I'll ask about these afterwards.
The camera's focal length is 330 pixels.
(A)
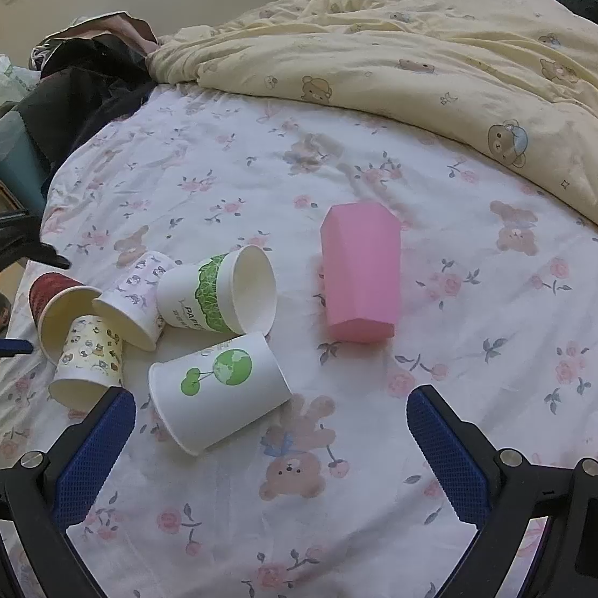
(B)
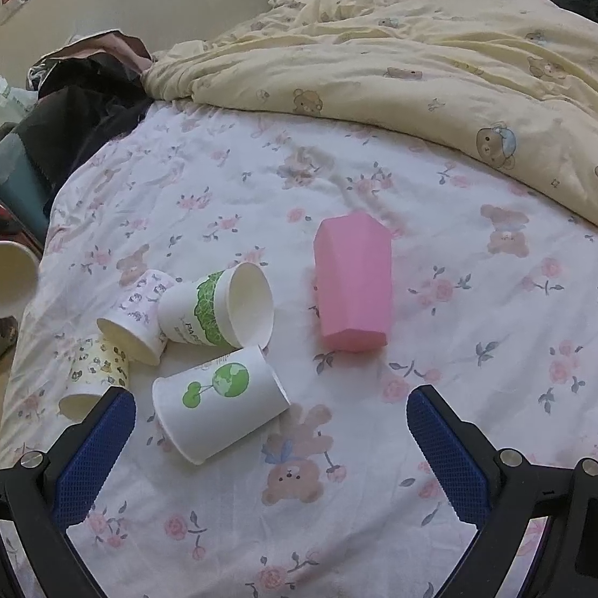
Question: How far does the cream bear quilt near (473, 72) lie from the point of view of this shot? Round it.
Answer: 33 centimetres

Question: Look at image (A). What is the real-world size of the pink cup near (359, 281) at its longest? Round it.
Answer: 10 centimetres

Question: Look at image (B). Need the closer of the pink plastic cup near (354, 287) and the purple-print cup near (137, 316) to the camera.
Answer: the pink plastic cup

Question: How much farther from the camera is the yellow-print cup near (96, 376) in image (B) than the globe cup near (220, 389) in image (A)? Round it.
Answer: 5 centimetres

